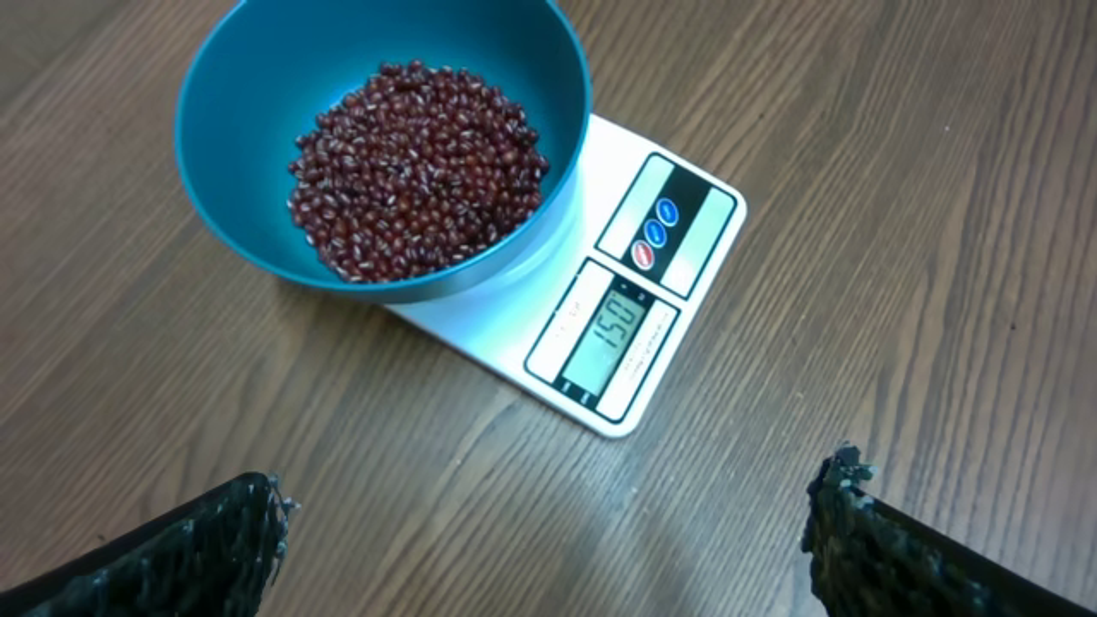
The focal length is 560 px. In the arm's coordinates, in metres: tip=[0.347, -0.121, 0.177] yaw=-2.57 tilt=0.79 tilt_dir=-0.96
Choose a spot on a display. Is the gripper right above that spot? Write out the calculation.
Display: at (607, 336)
Where the gripper would land: (562, 506)
Offset right in the image ≈ 0.023 m
Offset up in the image ≈ 0.079 m
Image right, in the arm's axes = (cos(yaw), sin(yaw)) = (cos(-2.57), sin(-2.57)) = (-0.841, -0.541)
Image up, in the arm's axes = (-sin(yaw), cos(yaw)) = (0.541, -0.841)
Move = offset right × image right + offset up × image up = 0.023 × (-0.841, -0.541) + 0.079 × (0.541, -0.841) = (0.023, -0.079) m
Goal = tip + move = (0.347, -0.121) + (0.023, -0.079) = (0.370, -0.200) m
Distance to move = √(0.023² + (-0.079)²) = 0.082 m
Lined up (within 0.02 m)? 0.082 ≥ 0.02, so no
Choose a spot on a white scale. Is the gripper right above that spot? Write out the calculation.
White scale: at (573, 323)
Where the gripper would land: (562, 506)
Offset right in the image ≈ 0.005 m
Offset up in the image ≈ 0.086 m
Image right, in the arm's axes = (cos(yaw), sin(yaw)) = (cos(-2.57), sin(-2.57)) = (-0.841, -0.541)
Image up, in the arm's axes = (-sin(yaw), cos(yaw)) = (0.541, -0.841)
Move = offset right × image right + offset up × image up = 0.005 × (-0.841, -0.541) + 0.086 × (0.541, -0.841) = (0.042, -0.075) m
Goal = tip + move = (0.347, -0.121) + (0.042, -0.075) = (0.389, -0.196) m
Distance to move = √(0.042² + (-0.075)²) = 0.086 m
Lined up (within 0.02 m)? 0.086 ≥ 0.02, so no
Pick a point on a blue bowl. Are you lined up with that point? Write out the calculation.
Blue bowl: at (292, 52)
Where the gripper would land: (562, 506)
Offset right in the image ≈ -0.128 m
Offset up in the image ≈ 0.201 m
Image right, in the arm's axes = (cos(yaw), sin(yaw)) = (cos(-2.57), sin(-2.57)) = (-0.841, -0.541)
Image up, in the arm's axes = (-sin(yaw), cos(yaw)) = (0.541, -0.841)
Move = offset right × image right + offset up × image up = -0.128 × (-0.841, -0.541) + 0.201 × (0.541, -0.841) = (0.216, -0.100) m
Goal = tip + move = (0.347, -0.121) + (0.216, -0.100) = (0.563, -0.221) m
Distance to move = √(0.216² + (-0.100)²) = 0.238 m
Lined up (within 0.02 m)? 0.238 ≥ 0.02, so no
